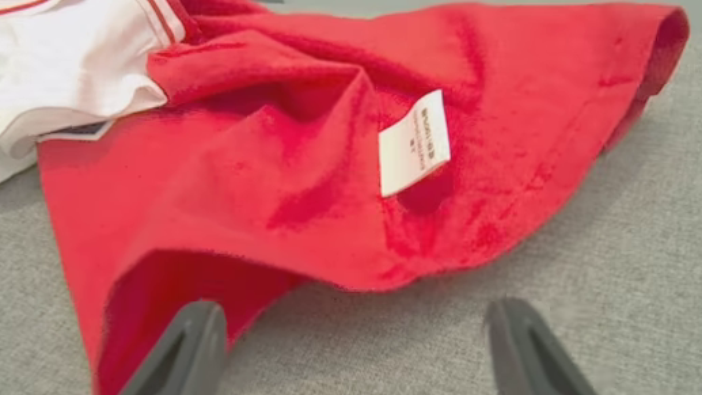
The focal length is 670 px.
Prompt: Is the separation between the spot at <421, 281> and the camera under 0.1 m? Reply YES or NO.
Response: NO

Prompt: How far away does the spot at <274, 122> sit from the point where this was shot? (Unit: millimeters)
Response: 239 mm

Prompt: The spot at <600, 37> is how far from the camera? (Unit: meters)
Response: 0.234 m

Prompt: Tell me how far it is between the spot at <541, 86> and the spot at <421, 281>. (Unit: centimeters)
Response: 7.9 cm

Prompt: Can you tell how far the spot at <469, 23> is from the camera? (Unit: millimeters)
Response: 255 mm

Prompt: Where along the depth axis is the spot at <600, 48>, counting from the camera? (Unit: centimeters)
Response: 23.2 cm

